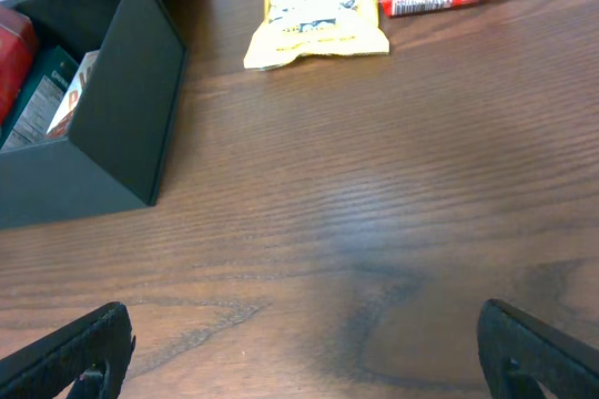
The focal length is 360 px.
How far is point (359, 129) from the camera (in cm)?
24.4
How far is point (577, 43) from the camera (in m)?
0.235
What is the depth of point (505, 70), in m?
0.239
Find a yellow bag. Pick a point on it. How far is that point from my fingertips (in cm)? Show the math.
Where the fingertips would meet: pixel (297, 330), depth ~ 9.5 cm
Yellow bag: pixel (317, 29), depth ~ 27.3 cm
Ahead = object depth - fingertip depth = 27.3 - 9.5 = 17.8 cm
Right of the fingertips ~ 1.5 cm
Down from the fingertips ~ -16.4 cm
Distance = sqrt(ahead**2 + right**2 + down**2) = sqrt(17.8**2 + 1.5**2 + (-16.4)**2) = 24.2 cm
